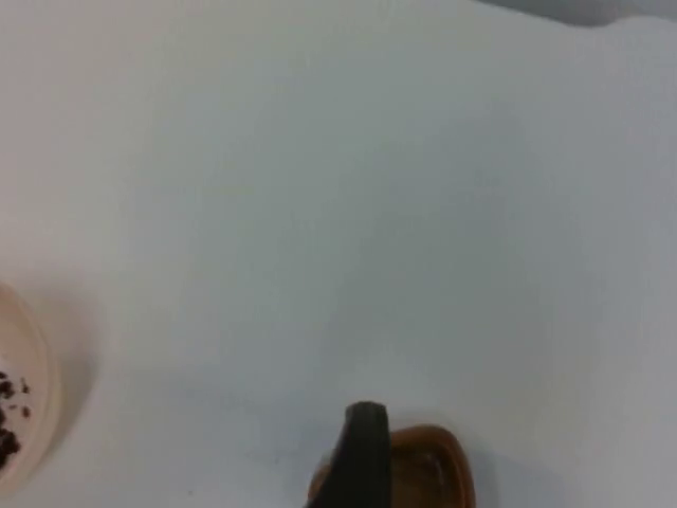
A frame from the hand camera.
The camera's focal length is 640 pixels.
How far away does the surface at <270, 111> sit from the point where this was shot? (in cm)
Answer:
Maybe 47.9 cm.
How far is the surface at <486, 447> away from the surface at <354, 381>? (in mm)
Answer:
I'd say 89 mm.
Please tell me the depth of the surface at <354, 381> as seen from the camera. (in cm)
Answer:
Depth: 41.1 cm.
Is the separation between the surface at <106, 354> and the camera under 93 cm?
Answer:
yes
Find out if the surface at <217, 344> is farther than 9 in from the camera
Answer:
yes
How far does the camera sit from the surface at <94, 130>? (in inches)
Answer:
18.8 in.
